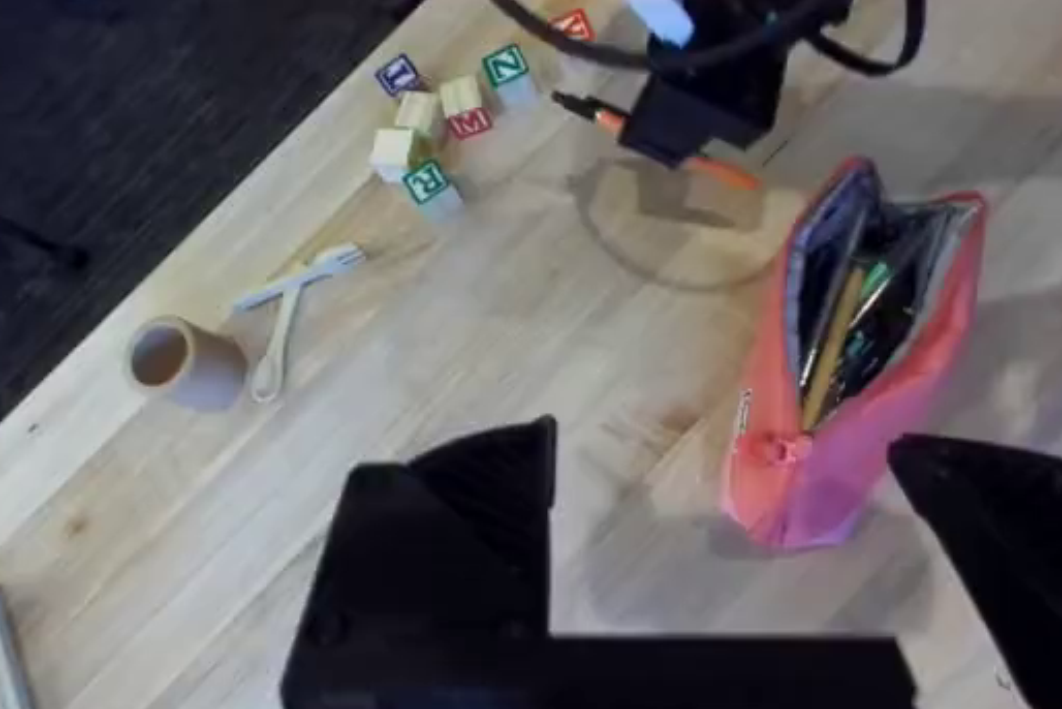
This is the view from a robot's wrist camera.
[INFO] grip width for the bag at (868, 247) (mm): 96
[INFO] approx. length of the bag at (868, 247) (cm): 21.6
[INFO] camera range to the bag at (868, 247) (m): 0.462
